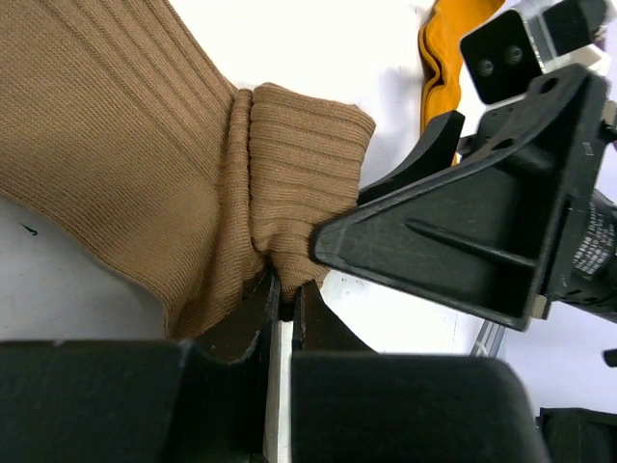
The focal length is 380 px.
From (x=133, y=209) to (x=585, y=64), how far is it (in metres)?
0.210

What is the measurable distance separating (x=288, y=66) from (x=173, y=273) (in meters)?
0.113

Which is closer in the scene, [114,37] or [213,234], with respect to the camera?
[114,37]

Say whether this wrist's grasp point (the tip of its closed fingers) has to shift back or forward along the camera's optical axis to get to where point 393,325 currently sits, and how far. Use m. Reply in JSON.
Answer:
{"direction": "forward", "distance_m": 0.124}

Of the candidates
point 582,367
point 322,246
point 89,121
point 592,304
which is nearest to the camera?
point 89,121

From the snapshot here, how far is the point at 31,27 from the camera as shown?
3.47 inches

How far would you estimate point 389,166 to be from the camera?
0.268 m

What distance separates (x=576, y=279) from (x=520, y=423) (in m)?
0.176

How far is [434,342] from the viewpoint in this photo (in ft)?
1.146

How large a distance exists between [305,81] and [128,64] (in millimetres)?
97

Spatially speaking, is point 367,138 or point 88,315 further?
point 367,138

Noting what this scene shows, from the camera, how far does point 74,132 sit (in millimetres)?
95

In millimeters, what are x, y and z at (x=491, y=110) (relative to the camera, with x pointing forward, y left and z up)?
(193, -95, 64)

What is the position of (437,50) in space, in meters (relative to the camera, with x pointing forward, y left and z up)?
(0.316, -0.110, 0.155)

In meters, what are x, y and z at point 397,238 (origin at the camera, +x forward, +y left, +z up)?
(0.133, -0.032, -0.002)

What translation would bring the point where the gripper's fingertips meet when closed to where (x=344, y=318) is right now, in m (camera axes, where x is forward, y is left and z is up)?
(0.067, -0.027, -0.031)

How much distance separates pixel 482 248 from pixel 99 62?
13.4 centimetres

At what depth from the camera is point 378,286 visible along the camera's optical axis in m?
0.252

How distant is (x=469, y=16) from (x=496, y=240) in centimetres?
35.6

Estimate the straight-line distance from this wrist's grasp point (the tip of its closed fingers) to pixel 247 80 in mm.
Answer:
82

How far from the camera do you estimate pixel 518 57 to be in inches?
7.60

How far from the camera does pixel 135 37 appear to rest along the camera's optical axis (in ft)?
0.356

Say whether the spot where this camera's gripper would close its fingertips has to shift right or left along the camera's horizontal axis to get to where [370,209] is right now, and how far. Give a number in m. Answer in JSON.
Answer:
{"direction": "right", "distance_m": 0.028}

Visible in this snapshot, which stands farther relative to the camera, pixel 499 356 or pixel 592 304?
pixel 499 356

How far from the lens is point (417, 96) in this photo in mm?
311

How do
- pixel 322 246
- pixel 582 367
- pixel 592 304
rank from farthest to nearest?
1. pixel 582 367
2. pixel 592 304
3. pixel 322 246

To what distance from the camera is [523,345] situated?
65.1 cm
